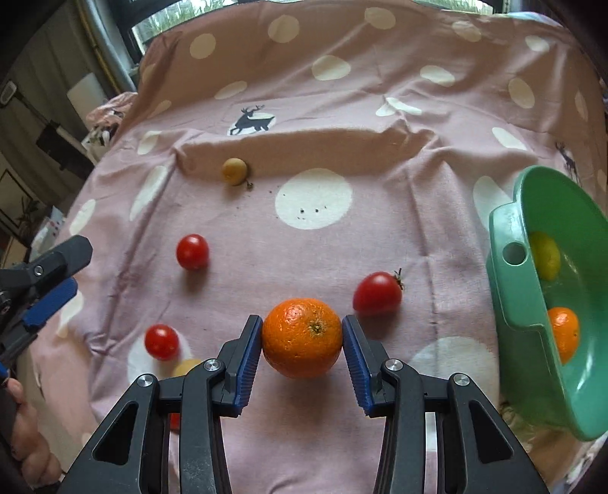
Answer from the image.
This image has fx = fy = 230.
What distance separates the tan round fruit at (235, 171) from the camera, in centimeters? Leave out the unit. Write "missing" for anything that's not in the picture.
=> 20.5
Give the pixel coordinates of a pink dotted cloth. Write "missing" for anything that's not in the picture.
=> (380, 236)
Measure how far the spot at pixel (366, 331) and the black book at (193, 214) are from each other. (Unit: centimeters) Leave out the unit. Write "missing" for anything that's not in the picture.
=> missing
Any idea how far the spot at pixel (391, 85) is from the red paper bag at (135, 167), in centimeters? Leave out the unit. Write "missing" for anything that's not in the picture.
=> missing
